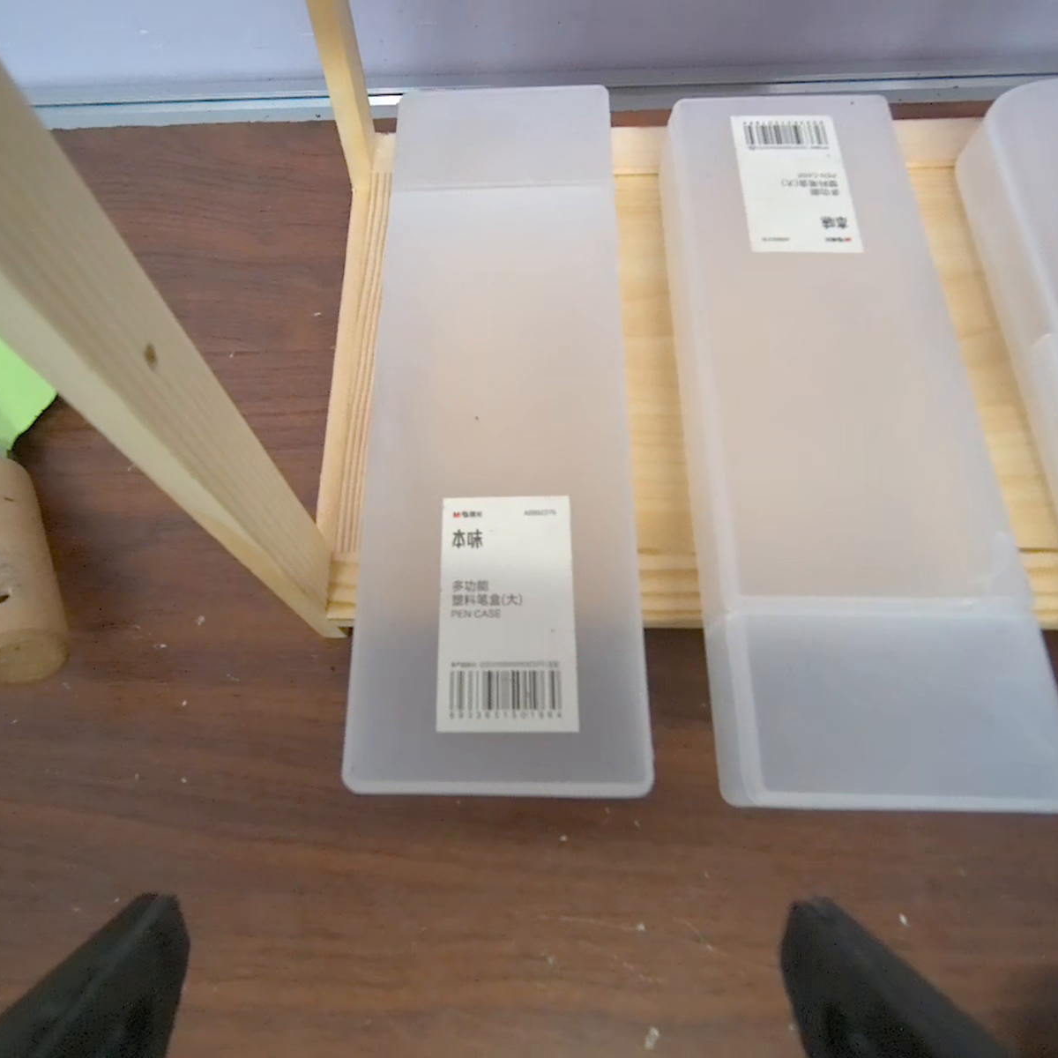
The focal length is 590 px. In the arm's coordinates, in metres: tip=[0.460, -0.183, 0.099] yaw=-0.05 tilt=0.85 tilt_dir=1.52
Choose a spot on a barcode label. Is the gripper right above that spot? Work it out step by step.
Barcode label: pixel (766, 130)
Going straight down, the gripper lands at: (490, 863)
Offset right in the image ≈ 0.091 m
Offset up in the image ≈ 0.204 m
Image right, in the arm's axes = (cos(yaw), sin(yaw)) = (cos(-0.05), sin(-0.05)) = (0.999, -0.050)
Image up, in the arm's axes = (-sin(yaw), cos(yaw)) = (0.050, 0.999)
Move = offset right * image right + offset up * image up = 0.091 * (0.999, -0.050) + 0.204 * (0.050, 0.999) = (0.101, 0.199) m
New position = tip + move = (0.460, -0.183) + (0.101, 0.199) = (0.561, 0.016) m
Distance to move = sqrt(0.101^2 + 0.199^2) = 0.223 m
Lined up (within 0.02 m)? 0.223 >= 0.02, so no
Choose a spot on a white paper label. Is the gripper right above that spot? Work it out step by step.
White paper label: pixel (508, 585)
Going straight down, the gripper lands at: (490, 863)
Offset right in the image ≈ 0.005 m
Offset up in the image ≈ 0.059 m
Image right, in the arm's axes = (cos(yaw), sin(yaw)) = (cos(-0.05), sin(-0.05)) = (0.999, -0.050)
Image up, in the arm's axes = (-sin(yaw), cos(yaw)) = (0.050, 0.999)
Move = offset right * image right + offset up * image up = 0.005 * (0.999, -0.050) + 0.059 * (0.050, 0.999) = (0.008, 0.059) m
New position = tip + move = (0.460, -0.183) + (0.008, 0.059) = (0.468, -0.124) m
Distance to move = sqrt(0.008^2 + 0.059^2) = 0.060 m
Lined up (within 0.02 m)? 0.060 >= 0.02, so no
